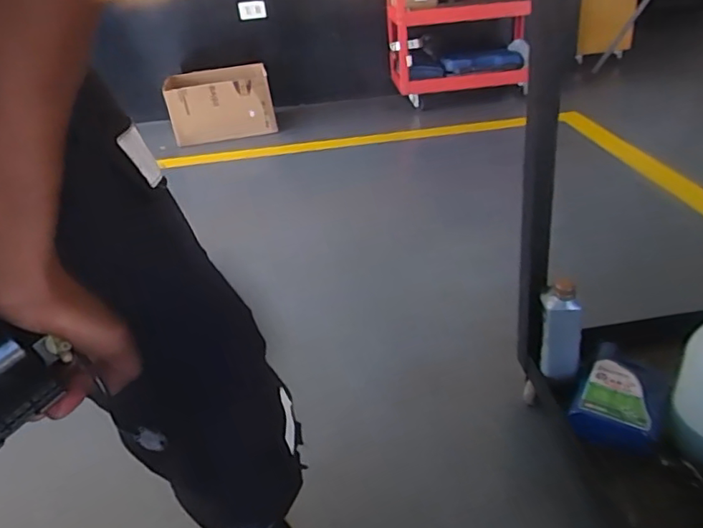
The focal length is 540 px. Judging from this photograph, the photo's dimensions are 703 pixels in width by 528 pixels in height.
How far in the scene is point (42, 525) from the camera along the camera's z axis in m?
0.815

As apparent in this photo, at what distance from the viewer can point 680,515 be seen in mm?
704

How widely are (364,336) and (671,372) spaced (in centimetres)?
153.6

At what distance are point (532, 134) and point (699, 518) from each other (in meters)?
0.566

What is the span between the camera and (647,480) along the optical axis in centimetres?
77.7

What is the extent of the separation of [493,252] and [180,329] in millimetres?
1575

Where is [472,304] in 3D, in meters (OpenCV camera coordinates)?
(0.450, 0.150, 1.992)

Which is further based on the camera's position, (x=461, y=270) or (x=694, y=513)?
(x=461, y=270)

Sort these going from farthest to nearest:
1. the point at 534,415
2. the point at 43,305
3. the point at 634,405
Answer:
the point at 534,415, the point at 634,405, the point at 43,305

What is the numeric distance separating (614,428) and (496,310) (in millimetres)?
1053

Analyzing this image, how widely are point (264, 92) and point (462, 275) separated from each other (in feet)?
3.746

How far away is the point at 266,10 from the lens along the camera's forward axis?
8.201 ft

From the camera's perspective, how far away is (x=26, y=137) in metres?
0.324

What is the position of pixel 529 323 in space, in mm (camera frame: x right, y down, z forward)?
(317, 106, 952)

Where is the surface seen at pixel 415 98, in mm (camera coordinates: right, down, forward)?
(300, -763, 2499)

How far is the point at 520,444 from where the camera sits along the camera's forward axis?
103.4cm

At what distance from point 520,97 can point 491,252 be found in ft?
3.086

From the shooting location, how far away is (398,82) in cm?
245.9

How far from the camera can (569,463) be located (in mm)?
888

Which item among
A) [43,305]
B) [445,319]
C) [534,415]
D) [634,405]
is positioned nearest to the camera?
[43,305]

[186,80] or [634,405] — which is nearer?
[634,405]

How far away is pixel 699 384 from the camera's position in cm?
82.9

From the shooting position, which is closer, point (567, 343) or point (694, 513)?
point (694, 513)
